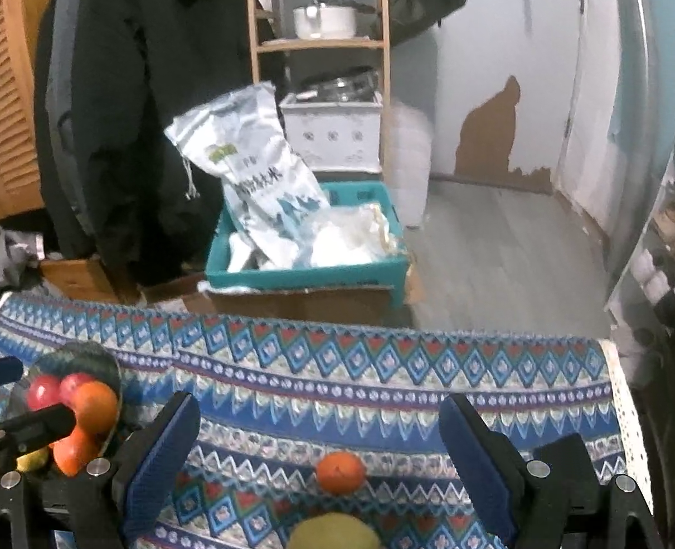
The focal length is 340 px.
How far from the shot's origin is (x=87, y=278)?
85.8 cm

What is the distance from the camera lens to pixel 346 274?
568 mm

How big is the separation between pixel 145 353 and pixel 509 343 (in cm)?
48.7

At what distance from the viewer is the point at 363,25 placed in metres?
0.706

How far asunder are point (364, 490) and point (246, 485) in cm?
12.0

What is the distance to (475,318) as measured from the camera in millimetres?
935

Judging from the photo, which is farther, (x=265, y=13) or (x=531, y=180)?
(x=531, y=180)

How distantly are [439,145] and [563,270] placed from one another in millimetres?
796

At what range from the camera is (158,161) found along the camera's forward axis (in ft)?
2.034

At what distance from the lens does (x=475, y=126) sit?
4.643 ft

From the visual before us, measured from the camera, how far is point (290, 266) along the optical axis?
0.614 metres

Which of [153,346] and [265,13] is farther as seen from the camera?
[265,13]

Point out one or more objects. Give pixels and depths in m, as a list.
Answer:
- small orange [341, 470]: 0.273 m
- tablecloth [389, 391]: 0.373 m

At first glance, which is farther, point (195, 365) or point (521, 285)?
point (521, 285)

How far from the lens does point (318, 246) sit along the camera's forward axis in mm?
605

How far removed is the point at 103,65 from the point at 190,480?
687 mm

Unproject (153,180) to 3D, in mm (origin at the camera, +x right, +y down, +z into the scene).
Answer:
(-387, -208, 640)

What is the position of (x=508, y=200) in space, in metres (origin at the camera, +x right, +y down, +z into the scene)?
(0.811, -0.364, 1.475)
